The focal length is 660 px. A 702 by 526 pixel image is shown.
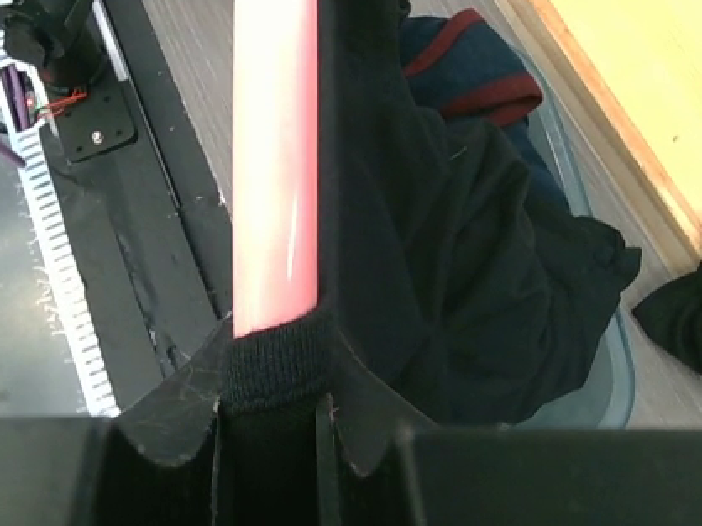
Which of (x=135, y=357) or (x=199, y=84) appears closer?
(x=135, y=357)

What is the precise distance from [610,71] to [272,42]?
604mm

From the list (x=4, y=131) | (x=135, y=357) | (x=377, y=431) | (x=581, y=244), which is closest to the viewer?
(x=377, y=431)

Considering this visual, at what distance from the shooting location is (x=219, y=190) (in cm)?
59.7

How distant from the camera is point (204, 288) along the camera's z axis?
1.860 ft

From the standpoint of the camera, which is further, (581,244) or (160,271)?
(160,271)

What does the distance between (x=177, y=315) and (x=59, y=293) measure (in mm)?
109

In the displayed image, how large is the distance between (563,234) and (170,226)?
0.336m

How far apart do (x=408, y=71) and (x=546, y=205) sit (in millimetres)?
171

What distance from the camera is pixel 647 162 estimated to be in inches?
21.56

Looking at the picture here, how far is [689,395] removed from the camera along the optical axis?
1.786 feet

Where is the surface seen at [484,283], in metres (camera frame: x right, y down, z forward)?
(0.077, 0.011, 0.391)

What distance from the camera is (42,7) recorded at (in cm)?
48.6

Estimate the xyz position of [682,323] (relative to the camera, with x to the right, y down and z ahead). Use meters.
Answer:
(0.252, 0.046, 0.523)

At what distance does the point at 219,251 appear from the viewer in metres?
0.582

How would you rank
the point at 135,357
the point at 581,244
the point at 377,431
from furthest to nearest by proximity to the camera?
the point at 135,357 → the point at 581,244 → the point at 377,431

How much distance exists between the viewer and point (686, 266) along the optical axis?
546 millimetres

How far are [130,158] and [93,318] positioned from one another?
0.501 feet

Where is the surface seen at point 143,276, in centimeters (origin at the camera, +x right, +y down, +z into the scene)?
(-18.3, 1.2, 56.6)

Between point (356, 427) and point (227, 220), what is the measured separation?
53.0 centimetres

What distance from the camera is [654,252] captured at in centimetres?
57.3

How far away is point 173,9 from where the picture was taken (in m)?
0.648

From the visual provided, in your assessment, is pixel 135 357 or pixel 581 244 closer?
pixel 581 244
